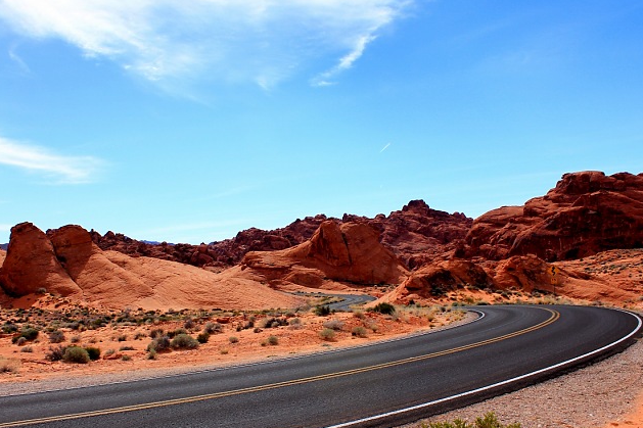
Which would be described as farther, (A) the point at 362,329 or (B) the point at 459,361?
(A) the point at 362,329

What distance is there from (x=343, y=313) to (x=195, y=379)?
19024 mm

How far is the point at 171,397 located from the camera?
10.0 metres

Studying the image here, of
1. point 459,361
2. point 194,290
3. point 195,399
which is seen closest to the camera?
point 195,399

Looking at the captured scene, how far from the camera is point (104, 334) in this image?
24.8 m

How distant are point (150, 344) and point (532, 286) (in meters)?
45.8

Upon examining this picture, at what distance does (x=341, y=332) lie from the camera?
2271cm

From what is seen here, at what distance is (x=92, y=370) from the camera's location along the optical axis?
49.1 ft

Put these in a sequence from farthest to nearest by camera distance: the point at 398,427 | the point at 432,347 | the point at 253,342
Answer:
the point at 253,342 → the point at 432,347 → the point at 398,427

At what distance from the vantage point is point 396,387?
35.0ft

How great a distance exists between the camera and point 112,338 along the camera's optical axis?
75.1 ft

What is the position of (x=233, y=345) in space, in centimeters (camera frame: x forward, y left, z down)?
(1966, 359, 539)

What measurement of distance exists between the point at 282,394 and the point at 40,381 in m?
7.53

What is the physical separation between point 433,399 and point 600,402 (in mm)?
3221

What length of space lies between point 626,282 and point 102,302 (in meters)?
52.9

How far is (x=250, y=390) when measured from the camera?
1047cm

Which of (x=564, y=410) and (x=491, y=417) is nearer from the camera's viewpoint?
(x=491, y=417)

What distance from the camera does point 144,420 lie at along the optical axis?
8.32 m

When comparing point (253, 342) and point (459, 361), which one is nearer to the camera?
point (459, 361)

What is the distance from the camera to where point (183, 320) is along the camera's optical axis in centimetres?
3156

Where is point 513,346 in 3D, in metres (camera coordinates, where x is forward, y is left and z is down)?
(16.30, -6.22, 4.34)

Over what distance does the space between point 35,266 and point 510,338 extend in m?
47.2

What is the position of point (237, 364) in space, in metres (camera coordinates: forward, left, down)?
(14.90, 2.59, 4.65)
